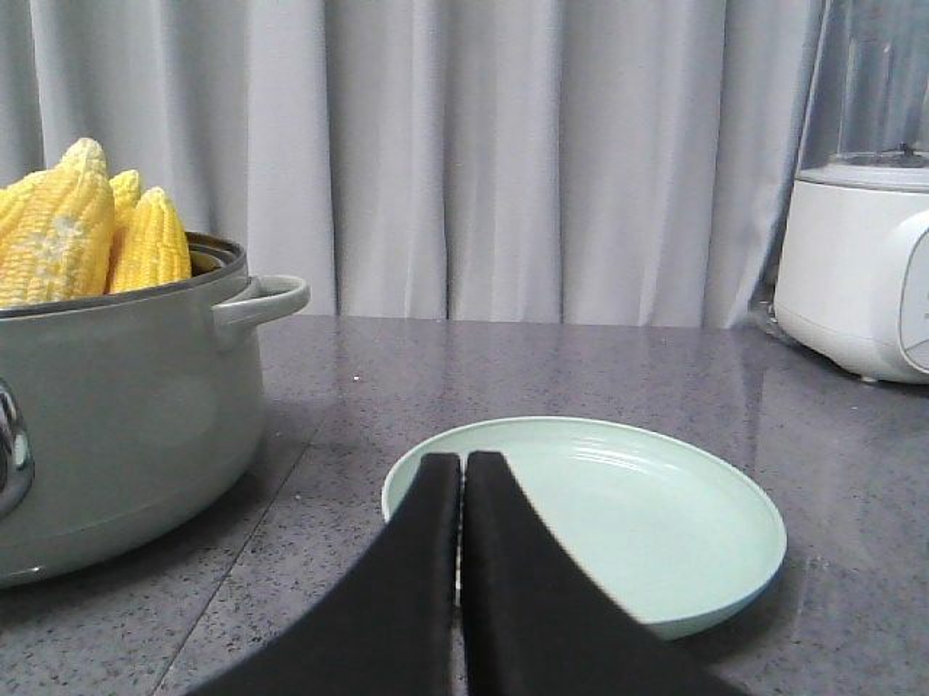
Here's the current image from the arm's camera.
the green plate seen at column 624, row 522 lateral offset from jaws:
8.8 centimetres to the right
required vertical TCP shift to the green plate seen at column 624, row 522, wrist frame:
16.5 centimetres down
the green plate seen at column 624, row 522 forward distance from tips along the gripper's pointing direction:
22.0 centimetres
